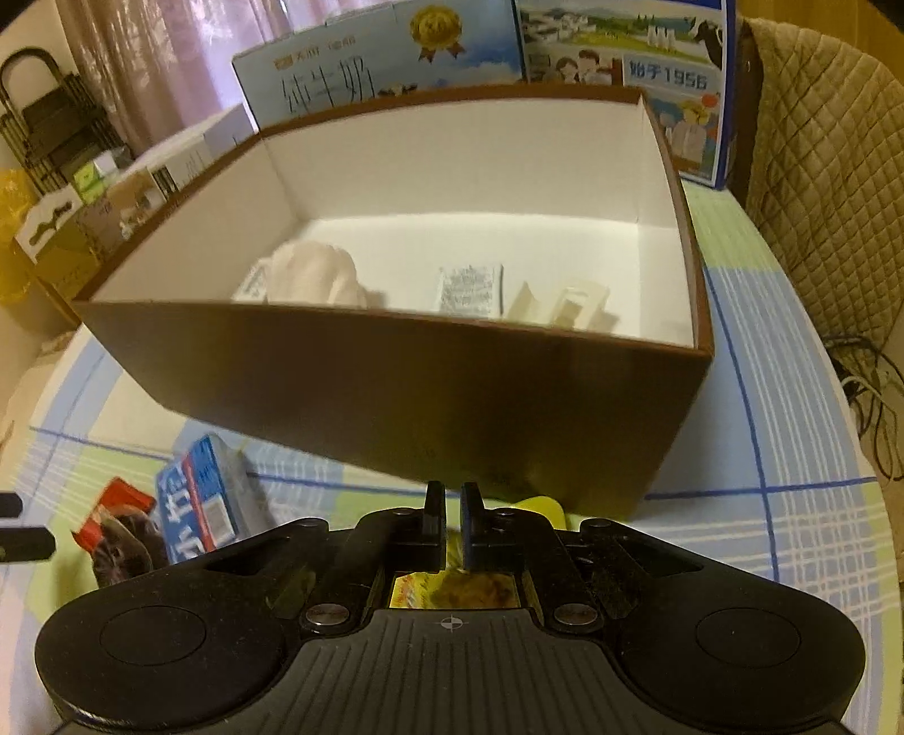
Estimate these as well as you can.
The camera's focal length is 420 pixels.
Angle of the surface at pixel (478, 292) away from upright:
83 deg
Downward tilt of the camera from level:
49 deg
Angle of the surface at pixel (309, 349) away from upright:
1 deg
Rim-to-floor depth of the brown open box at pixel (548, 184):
116 mm
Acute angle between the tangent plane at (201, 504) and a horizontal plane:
1 deg
